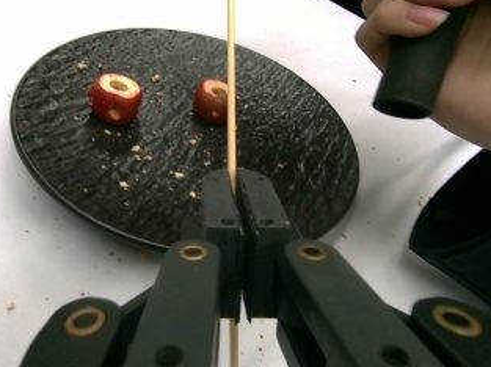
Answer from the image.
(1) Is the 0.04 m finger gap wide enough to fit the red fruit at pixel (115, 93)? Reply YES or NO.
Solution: YES
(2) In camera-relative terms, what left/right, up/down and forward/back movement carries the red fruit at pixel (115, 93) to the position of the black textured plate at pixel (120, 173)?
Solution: right 0.006 m / down 0.045 m / back 0.015 m
